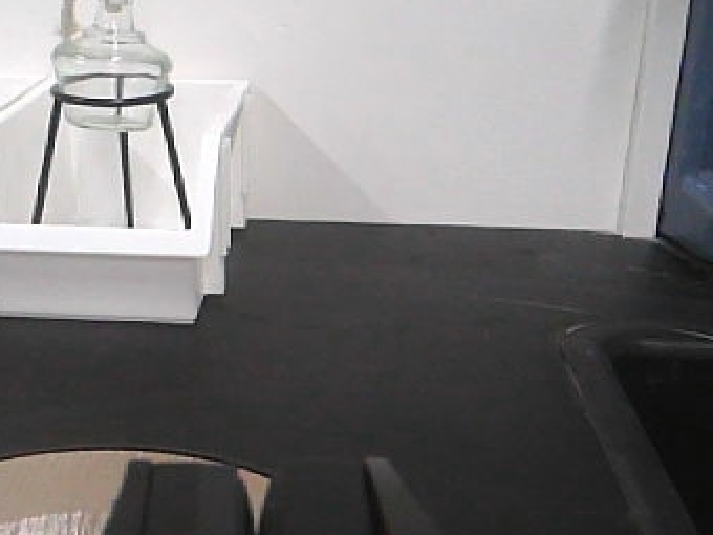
Measured from the camera, pixel x=36, y=49 is 79.3 centimetres away.
The distance from the camera to pixel x=525, y=288 is 71.9 centimetres.
From where the picture was taken, pixel x=374, y=517 is about 10.3 centimetres away.
Ranking pixel x=82, y=389 and pixel x=508, y=204 by depth, the farther comes out as pixel x=508, y=204.
In this image, the depth of pixel x=443, y=84 is roughly 80.5 centimetres.
Looking through the camera, pixel x=351, y=93 is about 80.7 centimetres away.
